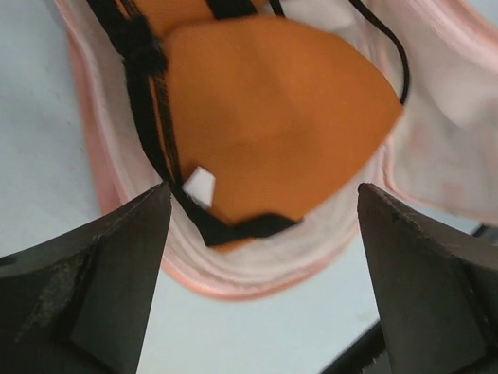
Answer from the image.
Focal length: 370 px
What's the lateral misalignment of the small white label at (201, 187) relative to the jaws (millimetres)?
left 32
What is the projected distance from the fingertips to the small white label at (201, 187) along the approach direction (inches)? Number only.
1
